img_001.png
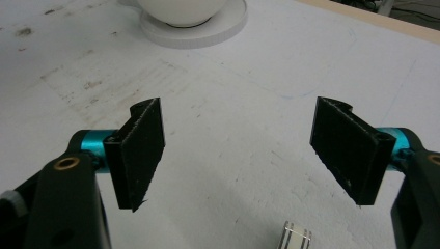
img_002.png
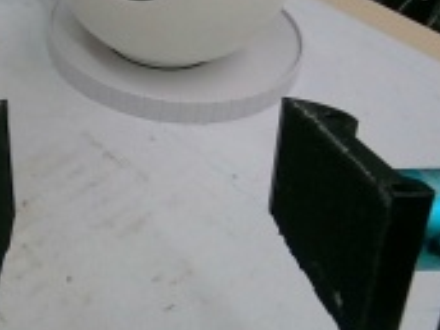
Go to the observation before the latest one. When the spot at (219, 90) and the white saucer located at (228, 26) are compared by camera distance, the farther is the white saucer located at (228, 26).
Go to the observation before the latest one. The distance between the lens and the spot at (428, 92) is 9 inches.
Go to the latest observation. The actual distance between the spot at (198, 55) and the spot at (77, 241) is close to 5 inches.
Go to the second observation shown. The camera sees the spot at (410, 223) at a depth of 3 inches.
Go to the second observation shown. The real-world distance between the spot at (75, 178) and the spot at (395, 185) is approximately 8 inches.
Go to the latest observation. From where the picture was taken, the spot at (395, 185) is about 3 inches away.
